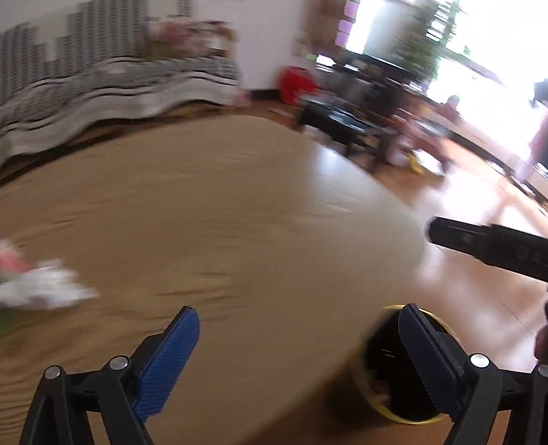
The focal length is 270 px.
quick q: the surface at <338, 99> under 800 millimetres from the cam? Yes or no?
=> No
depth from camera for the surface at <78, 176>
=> Roughly 354 millimetres
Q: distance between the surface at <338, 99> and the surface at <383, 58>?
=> Roughly 1177 millimetres
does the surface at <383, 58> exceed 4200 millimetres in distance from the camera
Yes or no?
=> No
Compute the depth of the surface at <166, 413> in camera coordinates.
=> Roughly 150 millimetres
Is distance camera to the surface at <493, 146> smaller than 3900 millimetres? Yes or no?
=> Yes
